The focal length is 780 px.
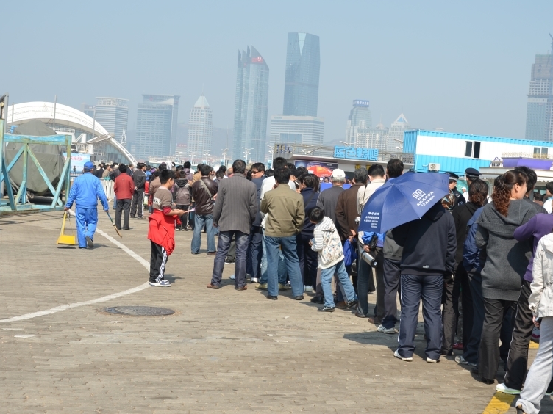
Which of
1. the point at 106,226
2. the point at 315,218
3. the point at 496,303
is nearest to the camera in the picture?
the point at 496,303

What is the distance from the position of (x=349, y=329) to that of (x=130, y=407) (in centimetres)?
414

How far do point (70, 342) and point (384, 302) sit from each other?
3785 millimetres

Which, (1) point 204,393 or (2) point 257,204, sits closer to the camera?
(1) point 204,393

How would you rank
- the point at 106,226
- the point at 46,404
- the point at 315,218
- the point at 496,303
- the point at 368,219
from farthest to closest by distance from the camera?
the point at 106,226 > the point at 315,218 > the point at 368,219 > the point at 496,303 > the point at 46,404

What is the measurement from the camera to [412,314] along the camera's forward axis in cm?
797

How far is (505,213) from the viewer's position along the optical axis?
7085mm

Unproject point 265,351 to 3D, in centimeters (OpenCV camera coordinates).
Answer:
(-12, 149, 798)

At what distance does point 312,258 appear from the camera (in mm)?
12464

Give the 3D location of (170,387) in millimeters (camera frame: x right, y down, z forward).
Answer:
(-876, 1496, 6464)

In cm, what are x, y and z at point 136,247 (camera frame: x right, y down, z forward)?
(-323, 92, 1803)

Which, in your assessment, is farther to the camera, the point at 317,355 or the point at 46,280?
the point at 46,280

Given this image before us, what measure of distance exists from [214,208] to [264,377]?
555 centimetres

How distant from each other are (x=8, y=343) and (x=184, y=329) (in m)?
1.97

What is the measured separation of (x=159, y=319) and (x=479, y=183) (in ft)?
13.5

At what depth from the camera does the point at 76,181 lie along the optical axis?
16.4 m

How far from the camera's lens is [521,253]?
691 cm

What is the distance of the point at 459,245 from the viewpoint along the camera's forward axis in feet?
28.0

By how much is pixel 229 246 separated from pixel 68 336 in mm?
4402

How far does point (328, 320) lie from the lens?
1010cm

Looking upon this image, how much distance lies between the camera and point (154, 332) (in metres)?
8.66

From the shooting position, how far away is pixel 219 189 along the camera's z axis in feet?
40.2
